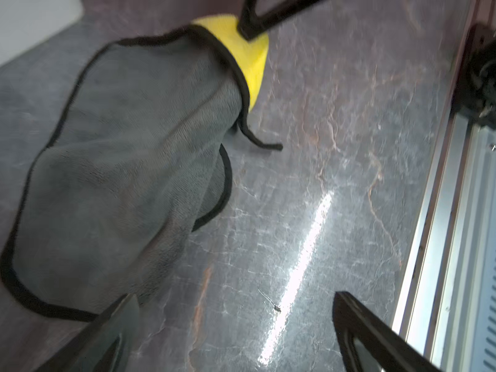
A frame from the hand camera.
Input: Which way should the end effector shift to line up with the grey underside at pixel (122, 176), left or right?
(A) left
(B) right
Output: A
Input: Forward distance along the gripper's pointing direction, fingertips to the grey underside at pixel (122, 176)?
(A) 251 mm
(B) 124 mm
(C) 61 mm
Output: B
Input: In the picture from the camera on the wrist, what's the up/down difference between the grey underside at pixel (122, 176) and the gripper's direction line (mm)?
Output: 2 mm up.
